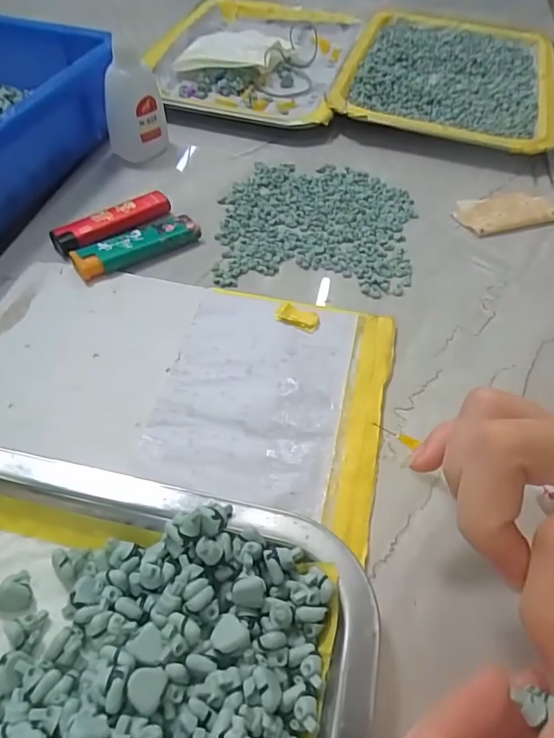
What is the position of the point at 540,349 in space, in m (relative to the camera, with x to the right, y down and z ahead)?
(0.148, -0.011, 0.293)

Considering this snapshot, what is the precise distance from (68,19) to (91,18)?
0.035 m

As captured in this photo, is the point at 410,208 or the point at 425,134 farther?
the point at 425,134

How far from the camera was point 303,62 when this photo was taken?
536 mm

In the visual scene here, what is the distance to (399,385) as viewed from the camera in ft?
0.889

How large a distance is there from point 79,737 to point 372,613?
97 millimetres

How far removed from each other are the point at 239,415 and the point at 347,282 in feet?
0.399

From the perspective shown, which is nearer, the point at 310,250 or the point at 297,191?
the point at 310,250

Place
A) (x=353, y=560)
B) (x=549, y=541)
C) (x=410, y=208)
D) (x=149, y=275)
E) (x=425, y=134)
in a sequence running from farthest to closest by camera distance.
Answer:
(x=425, y=134), (x=410, y=208), (x=149, y=275), (x=353, y=560), (x=549, y=541)

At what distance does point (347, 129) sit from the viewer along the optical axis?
43.2cm

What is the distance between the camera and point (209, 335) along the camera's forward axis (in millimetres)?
284

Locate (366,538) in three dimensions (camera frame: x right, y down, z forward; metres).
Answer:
(0.037, 0.071, 0.219)

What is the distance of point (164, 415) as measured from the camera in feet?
0.821

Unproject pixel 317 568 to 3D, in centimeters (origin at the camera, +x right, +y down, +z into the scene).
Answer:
(1.5, 7.3, 19.1)

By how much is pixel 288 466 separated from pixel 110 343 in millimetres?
119

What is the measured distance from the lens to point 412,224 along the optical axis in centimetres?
36.3

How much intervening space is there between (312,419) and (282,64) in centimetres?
41.8

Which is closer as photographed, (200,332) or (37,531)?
(37,531)

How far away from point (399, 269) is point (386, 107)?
229 millimetres

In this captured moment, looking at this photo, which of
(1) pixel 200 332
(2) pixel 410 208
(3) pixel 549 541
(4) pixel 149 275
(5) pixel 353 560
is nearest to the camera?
(3) pixel 549 541

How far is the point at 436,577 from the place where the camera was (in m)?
0.211

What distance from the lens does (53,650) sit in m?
0.179

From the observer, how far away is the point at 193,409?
0.252 meters
